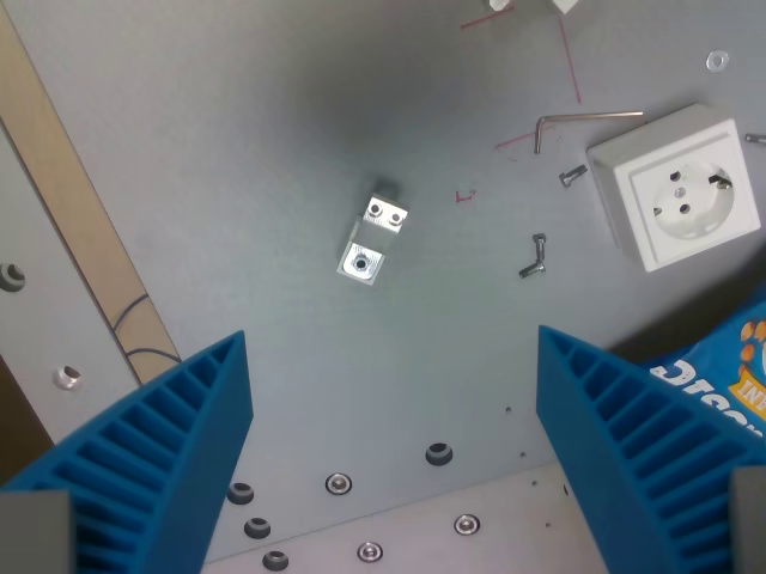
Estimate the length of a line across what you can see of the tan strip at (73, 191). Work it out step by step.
Real size ~ 2.4 cm
Edges: (44, 206), (90, 183)
Size in pixels = sqrt((90 - 44)**2 + (206 - 183)**2) = 51 px
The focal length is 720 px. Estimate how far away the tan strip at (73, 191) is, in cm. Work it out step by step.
Distance from the camera = focal length * real size / size in pixels = 720 * 2.4 / 51 = 33.9 cm
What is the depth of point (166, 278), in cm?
34.4
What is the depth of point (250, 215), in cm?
33.3
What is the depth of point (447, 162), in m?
0.326
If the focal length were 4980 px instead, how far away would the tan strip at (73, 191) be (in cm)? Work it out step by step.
Distance from the camera = focal length * real size / size in pixels = 4980 * 2.4 / 51 = 234.4 cm
